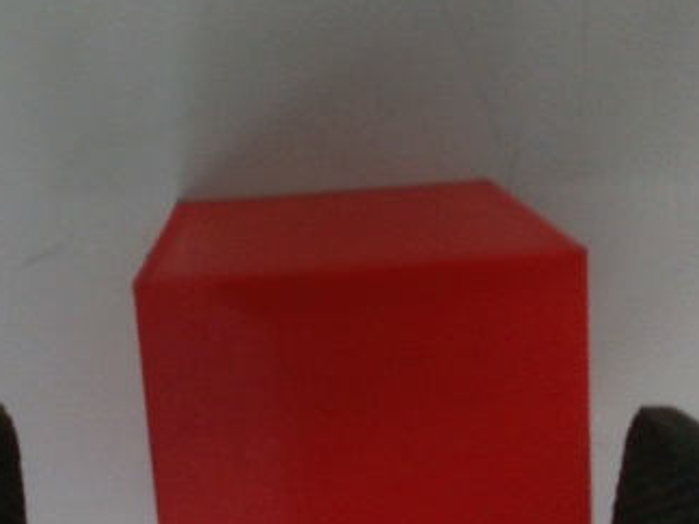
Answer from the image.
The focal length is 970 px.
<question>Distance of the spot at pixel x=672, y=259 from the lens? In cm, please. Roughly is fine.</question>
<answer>The spot at pixel x=672, y=259 sits about 17 centimetres away.</answer>
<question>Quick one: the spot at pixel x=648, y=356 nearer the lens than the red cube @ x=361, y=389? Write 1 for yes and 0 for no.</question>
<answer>0</answer>
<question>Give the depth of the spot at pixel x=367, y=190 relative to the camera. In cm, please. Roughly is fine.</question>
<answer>16 centimetres, roughly.</answer>
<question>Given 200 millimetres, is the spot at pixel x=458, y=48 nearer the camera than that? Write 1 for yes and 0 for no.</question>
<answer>1</answer>
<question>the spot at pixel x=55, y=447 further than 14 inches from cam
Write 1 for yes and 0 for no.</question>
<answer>0</answer>
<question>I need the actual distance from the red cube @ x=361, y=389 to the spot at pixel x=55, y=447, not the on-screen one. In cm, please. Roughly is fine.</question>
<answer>8 centimetres</answer>
